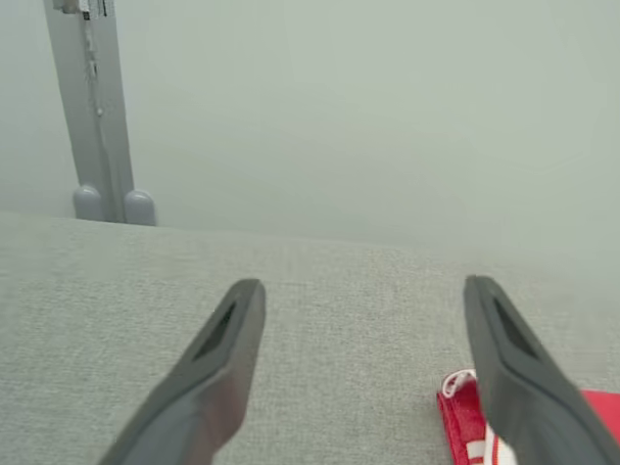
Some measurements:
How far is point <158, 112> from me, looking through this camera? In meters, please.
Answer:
0.667 m
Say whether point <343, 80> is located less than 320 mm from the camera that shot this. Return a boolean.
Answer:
False
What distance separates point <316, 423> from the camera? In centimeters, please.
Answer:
25.9 cm
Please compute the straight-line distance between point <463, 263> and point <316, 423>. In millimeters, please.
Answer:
219 mm
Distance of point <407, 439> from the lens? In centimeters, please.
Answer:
25.6 cm
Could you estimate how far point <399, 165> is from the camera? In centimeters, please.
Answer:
69.2 cm
